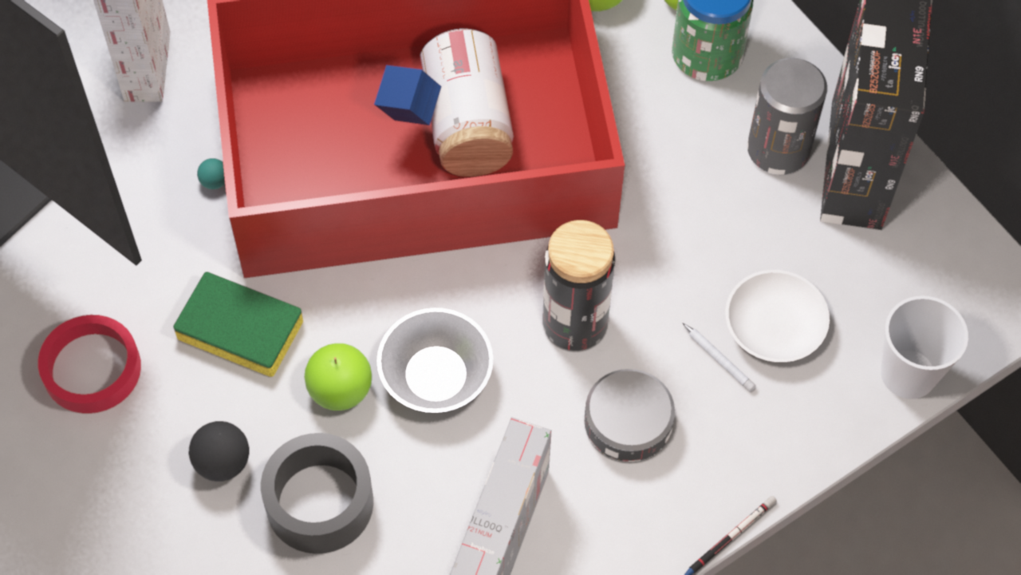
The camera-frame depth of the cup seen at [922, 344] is 1.8m.
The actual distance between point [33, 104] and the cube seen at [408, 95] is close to 0.4m.
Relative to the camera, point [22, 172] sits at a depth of 1.8m.
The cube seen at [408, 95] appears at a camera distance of 1.9m.
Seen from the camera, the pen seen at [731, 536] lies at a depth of 1.8m.
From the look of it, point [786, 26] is 2.0m from the camera.
